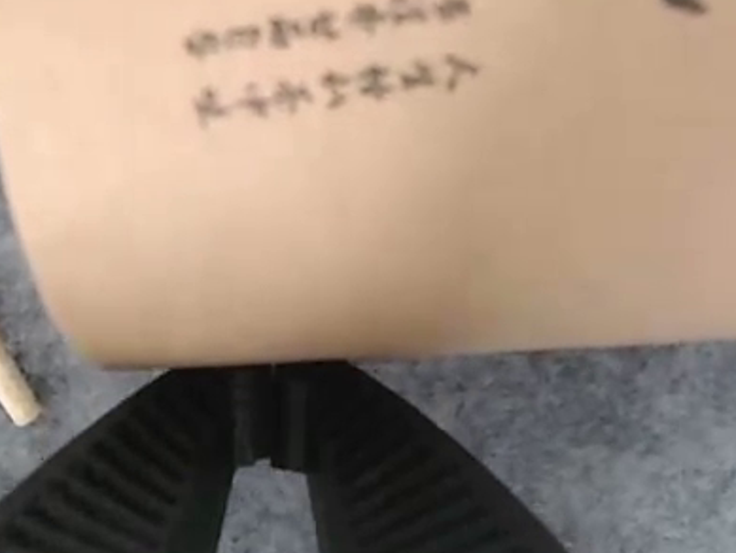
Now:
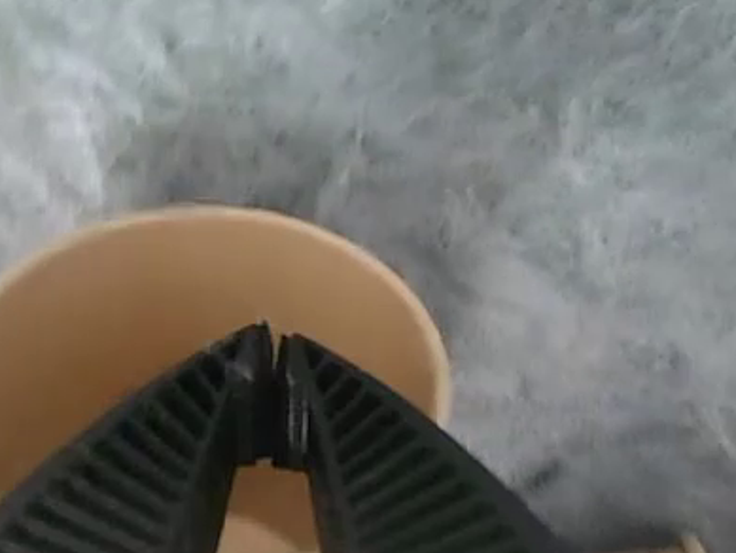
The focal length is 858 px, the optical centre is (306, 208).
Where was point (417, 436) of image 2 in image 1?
on the gripper
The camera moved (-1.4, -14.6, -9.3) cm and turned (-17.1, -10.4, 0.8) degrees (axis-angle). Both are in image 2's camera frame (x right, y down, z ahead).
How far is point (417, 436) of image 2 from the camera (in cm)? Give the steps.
Match in image 1: it moves with the camera, so can't triangulate
Depth ≈ 10.4 cm
